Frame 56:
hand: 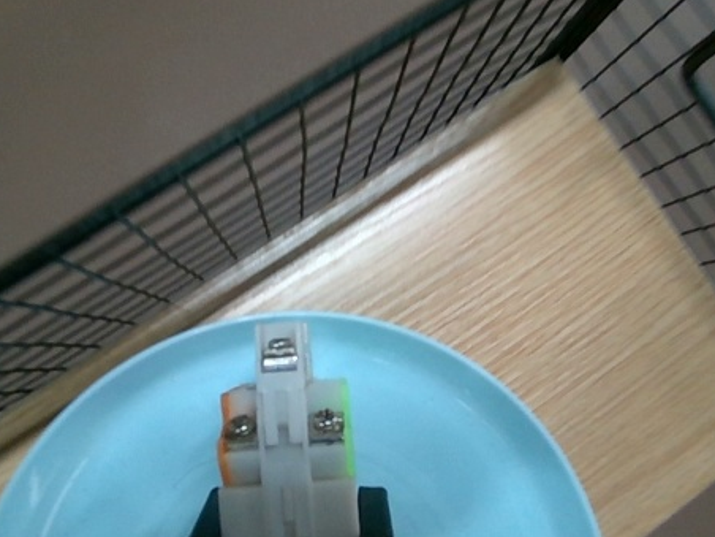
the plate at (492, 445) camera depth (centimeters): 19
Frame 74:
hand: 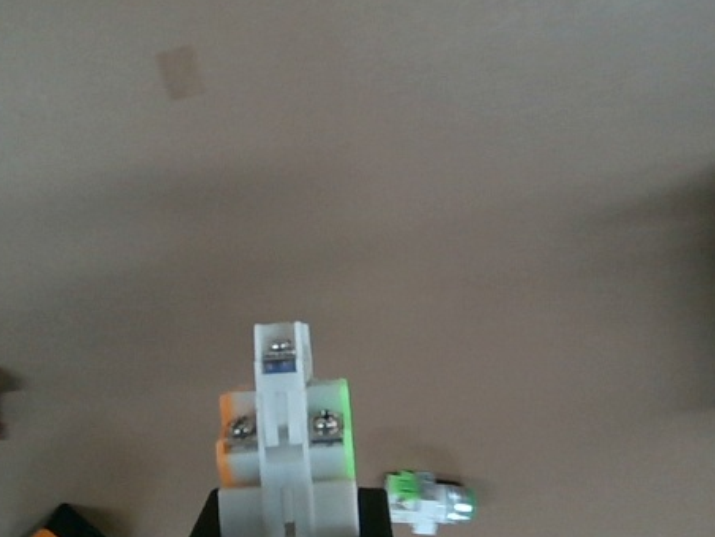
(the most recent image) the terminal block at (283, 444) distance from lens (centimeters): 14
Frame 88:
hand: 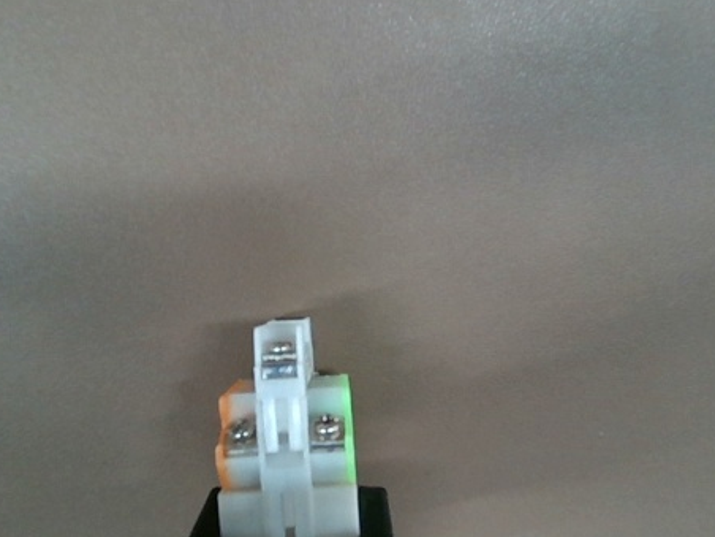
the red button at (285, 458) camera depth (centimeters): 14
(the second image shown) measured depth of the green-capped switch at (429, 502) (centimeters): 44
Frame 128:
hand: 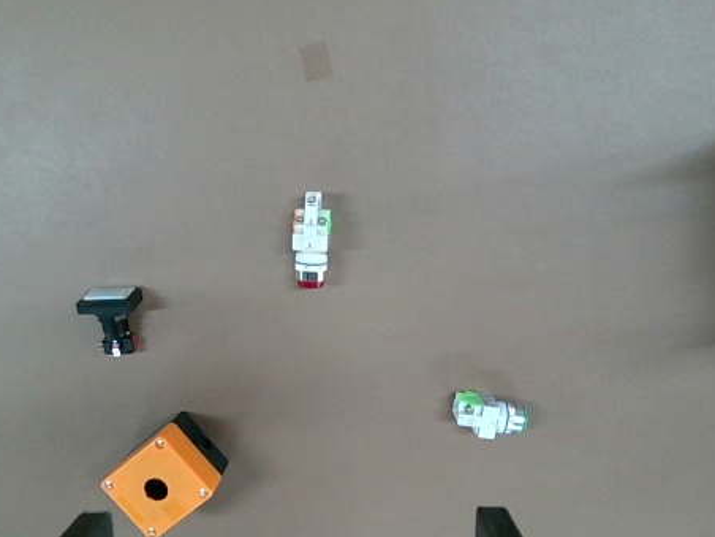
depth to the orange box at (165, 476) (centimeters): 53
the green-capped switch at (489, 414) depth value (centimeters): 54
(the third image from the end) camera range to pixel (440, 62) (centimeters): 39
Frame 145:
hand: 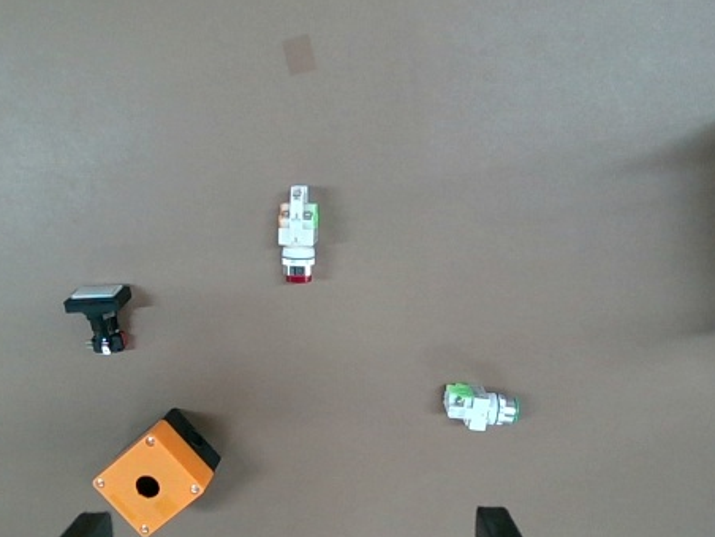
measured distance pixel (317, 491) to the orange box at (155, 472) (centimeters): 16
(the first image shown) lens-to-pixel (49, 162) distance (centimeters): 35
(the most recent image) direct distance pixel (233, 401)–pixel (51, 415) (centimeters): 18
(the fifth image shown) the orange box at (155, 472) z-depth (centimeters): 53
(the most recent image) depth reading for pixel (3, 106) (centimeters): 54
